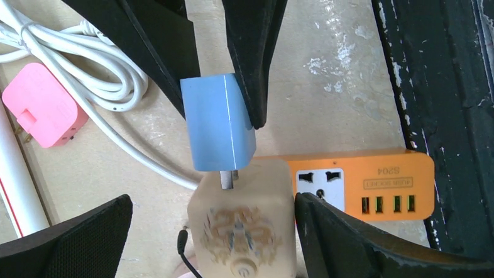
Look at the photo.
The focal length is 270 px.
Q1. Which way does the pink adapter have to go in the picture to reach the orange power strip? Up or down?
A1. down

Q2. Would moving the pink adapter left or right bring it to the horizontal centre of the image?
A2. right

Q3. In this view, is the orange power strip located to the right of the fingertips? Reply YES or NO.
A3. YES

